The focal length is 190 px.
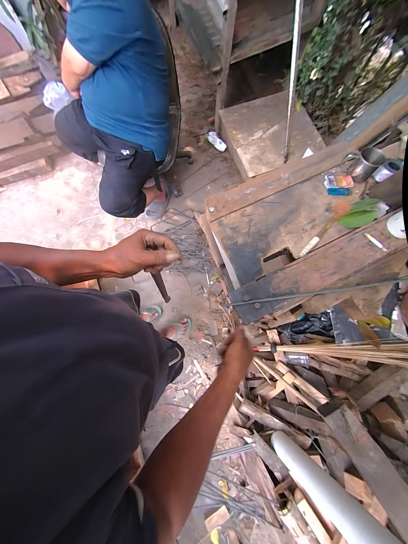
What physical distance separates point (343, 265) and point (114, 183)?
43.09 inches

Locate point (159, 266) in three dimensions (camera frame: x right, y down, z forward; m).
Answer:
(-0.079, -0.011, 0.349)

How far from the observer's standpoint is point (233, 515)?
1.049 meters

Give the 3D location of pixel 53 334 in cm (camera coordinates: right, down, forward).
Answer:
(-17.3, 7.1, 22.3)

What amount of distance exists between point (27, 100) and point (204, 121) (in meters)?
1.419

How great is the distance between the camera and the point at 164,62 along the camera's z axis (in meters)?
0.852

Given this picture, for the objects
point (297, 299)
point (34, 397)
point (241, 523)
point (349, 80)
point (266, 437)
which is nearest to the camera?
point (34, 397)

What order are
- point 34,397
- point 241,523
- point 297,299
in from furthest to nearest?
point 241,523, point 297,299, point 34,397

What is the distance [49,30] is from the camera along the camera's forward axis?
1419mm

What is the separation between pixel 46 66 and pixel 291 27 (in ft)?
6.136

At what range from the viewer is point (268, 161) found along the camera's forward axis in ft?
4.332

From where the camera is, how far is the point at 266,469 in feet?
2.812

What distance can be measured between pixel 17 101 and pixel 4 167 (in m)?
0.550

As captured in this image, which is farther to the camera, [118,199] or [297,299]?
[118,199]

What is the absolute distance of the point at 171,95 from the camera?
1165mm

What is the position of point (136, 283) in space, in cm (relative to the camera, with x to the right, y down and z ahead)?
(-48.8, 8.7, 140.8)

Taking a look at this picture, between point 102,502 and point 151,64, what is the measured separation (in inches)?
48.75

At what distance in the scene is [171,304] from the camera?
4.487ft

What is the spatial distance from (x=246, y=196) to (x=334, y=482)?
97.3 centimetres

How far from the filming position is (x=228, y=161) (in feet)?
5.056

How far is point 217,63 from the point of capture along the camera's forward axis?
3.902 feet

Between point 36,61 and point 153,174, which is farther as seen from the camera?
point 36,61

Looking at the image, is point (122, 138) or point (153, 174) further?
point (153, 174)
